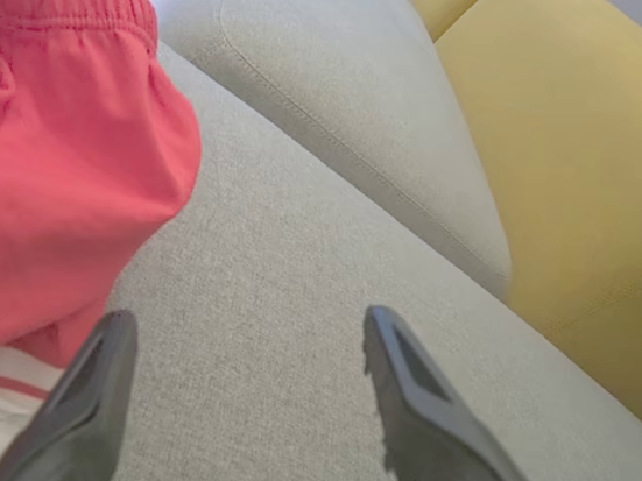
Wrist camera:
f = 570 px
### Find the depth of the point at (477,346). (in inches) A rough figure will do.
18

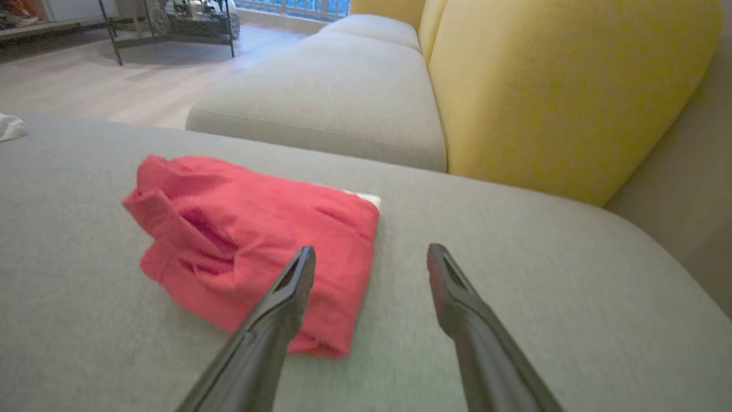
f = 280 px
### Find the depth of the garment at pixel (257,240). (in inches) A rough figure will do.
6

